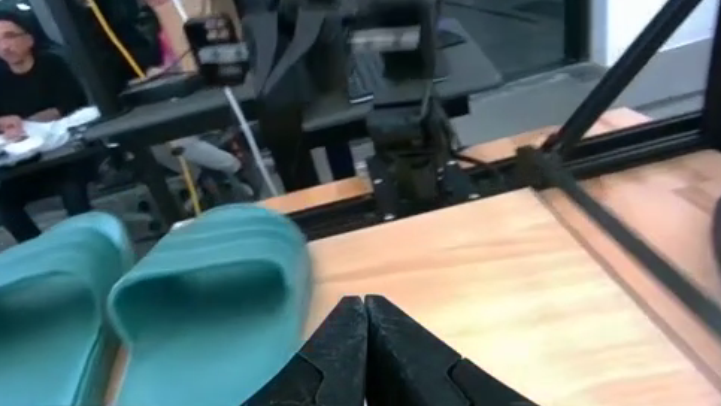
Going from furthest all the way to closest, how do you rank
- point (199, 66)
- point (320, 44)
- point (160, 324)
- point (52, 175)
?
1. point (52, 175)
2. point (199, 66)
3. point (320, 44)
4. point (160, 324)

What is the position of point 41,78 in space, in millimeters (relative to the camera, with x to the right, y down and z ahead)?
(-1560, -612, 2253)

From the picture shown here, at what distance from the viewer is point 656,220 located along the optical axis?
0.537m

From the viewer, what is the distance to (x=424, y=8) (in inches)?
13.95

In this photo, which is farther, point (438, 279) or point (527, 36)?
point (527, 36)

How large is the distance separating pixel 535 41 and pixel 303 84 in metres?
3.618

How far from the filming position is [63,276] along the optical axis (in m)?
0.274

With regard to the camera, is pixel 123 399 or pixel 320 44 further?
pixel 320 44

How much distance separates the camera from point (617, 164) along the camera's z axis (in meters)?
0.635

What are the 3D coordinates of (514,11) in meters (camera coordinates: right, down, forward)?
(1.070, -1.344, 3.574)

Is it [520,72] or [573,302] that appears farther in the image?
[520,72]

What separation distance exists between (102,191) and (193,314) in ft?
9.410

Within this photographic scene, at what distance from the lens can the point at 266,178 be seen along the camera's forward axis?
0.940 metres

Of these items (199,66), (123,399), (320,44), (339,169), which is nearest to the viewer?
(123,399)

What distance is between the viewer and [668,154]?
63.7cm

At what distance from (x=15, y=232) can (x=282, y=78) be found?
2.516 m

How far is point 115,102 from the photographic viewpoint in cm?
94.8

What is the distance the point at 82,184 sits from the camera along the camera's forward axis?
2.271 m

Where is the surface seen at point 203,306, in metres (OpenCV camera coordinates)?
(-0.087, 0.057, 0.258)

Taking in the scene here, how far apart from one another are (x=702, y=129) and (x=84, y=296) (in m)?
0.705

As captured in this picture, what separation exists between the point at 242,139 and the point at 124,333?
2.240ft

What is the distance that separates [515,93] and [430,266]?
3.273 m

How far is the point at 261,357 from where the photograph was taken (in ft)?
0.745
